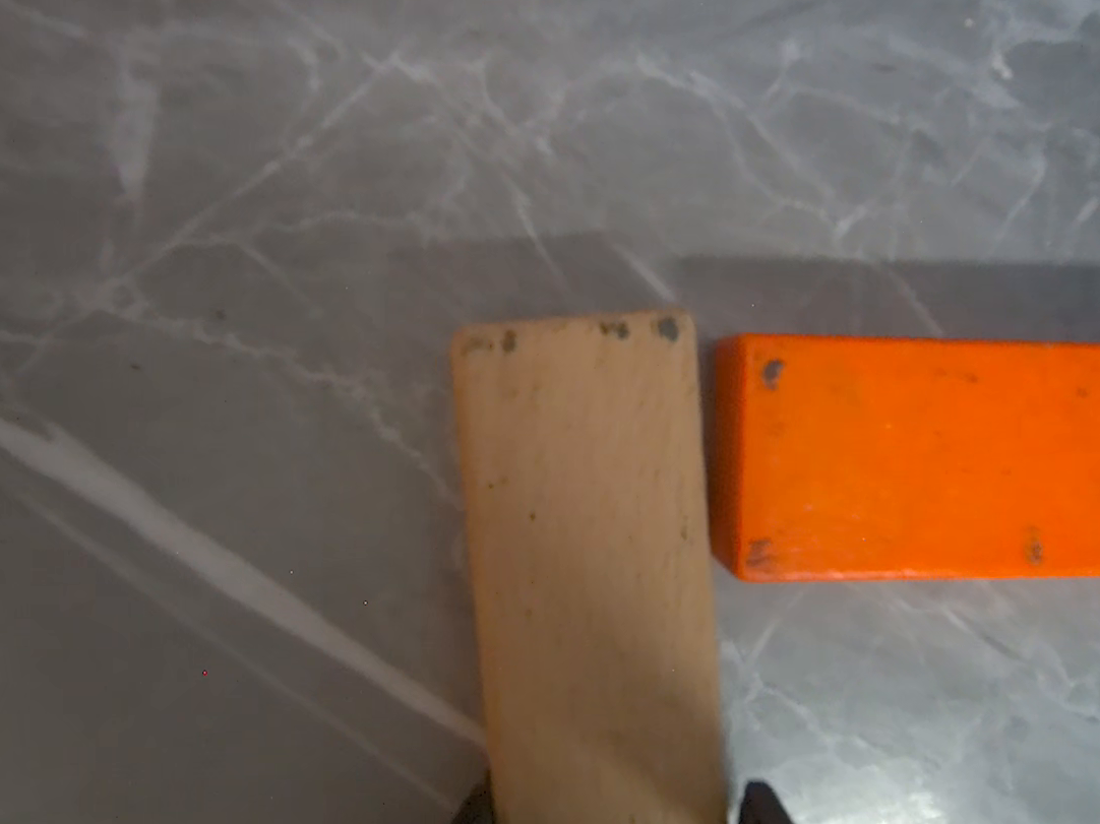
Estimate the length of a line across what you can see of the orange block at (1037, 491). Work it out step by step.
Actual size ≈ 2.9 cm
Opposite edges: (1035, 577), (1041, 342)
Apparent size = √((1041 - 1035)² + (577 - 342)²) = 235 px
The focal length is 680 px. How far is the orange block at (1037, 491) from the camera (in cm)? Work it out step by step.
Distance from the camera = focal length · actual size / apparent size = 680 · 2.9 / 235 = 8.4 cm
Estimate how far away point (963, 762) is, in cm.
10.5
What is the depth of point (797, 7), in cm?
9.5
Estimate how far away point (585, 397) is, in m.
0.080
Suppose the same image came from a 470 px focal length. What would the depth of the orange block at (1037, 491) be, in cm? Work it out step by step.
Distance from the camera = focal length · actual size / apparent size = 470 · 2.9 / 235 = 5.8 cm
